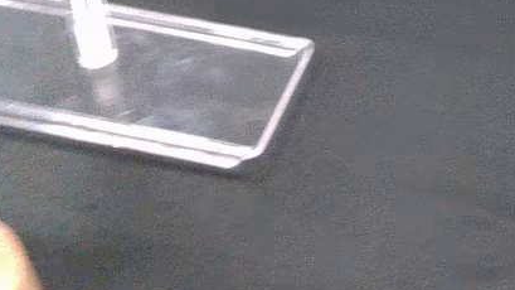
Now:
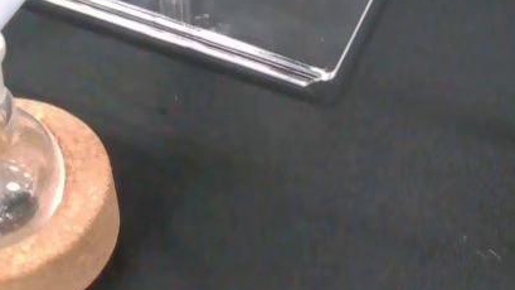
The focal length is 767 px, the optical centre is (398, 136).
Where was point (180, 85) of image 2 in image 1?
[107, 179]
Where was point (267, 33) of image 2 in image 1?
[194, 120]
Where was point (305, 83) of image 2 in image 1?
[232, 163]
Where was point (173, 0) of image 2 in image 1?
[97, 101]
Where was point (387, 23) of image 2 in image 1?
[314, 97]
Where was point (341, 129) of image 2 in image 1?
[270, 202]
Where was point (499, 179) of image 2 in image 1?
[431, 232]
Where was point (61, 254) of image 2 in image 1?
out of view
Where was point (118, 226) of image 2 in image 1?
out of view
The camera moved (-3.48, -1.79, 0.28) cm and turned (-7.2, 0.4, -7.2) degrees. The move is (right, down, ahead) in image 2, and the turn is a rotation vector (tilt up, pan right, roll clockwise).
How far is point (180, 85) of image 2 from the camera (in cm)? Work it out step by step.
Same point in image 1: (107, 179)
Lens distortion: small
With the camera's turn undone = (107, 179) rotated by (7.2, -0.4, 7.2) degrees = (103, 45)
Shift in x = 103 - 180 = -77 px
Pixels from centre = 103 - 398 = -295 px
Depth = (focal length * move right - pixels from centre * move ahead) / shift = (767 * (-3.48) - (-295) * 0.28) / (-77) = (-2669.16 - (-82.6)) / (-77) = -2586.56 / (-77) = 33.6 cm
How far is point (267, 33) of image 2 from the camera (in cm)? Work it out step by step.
Same point in image 1: (194, 120)
Lens distortion: small
With the camera's turn undone = (194, 120) rotated by (7.2, -0.4, 7.2) degrees = (195, -3)
Shift in x = 195 - 267 = -72 px
Pixels from centre = 195 - 398 = -203 px
Depth = (focal length * move right - pixels from centre * move ahead) / shift = (767 * (-3.48) - (-203) * 0.28) / (-72) = (-2669.16 - (-56.84)) / (-72) = -2612.32 / (-72) = 36.3 cm
